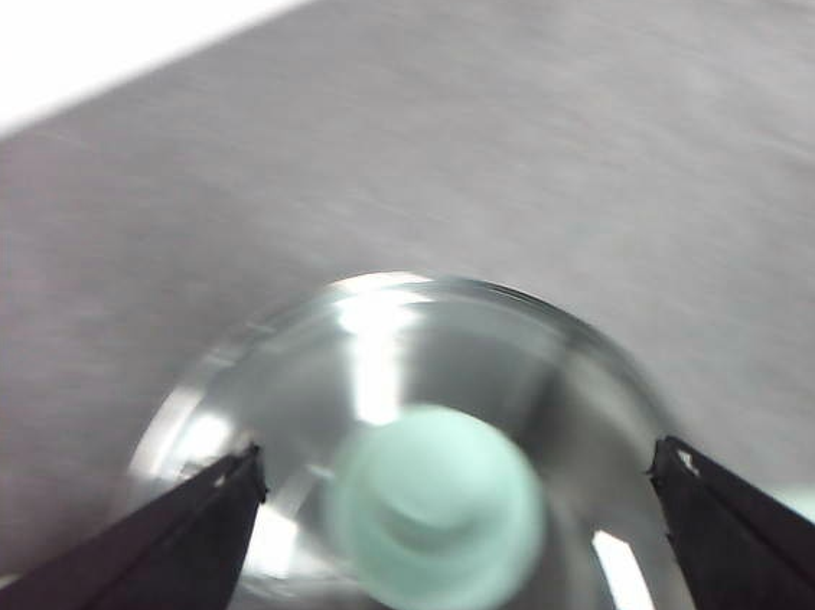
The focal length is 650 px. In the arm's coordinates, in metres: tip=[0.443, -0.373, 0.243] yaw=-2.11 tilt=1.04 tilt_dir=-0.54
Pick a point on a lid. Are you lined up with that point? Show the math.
Lid: at (423, 447)
Spot straight below the gripper: (464, 511)
Gap right in the image ≈ -0.009 m
Gap up in the image ≈ 0.011 m
Image right, in the arm's axes = (cos(yaw), sin(yaw)) = (cos(-2.11), sin(-2.11)) = (-0.513, -0.858)
Image up, in the arm's axes = (-sin(yaw), cos(yaw)) = (0.858, -0.513)
Move = gap right × image right + gap up × image up = -0.009 × (-0.513, -0.858) + 0.011 × (0.858, -0.513) = (0.014, 0.002) m
Goal = tip + move = (0.443, -0.373) + (0.014, 0.002) = (0.457, -0.371) m
Length of the move = √(0.014² + 0.002²) = 0.014 m
Lined up (within 0.02 m)? 0.014 < 0.02, so yes
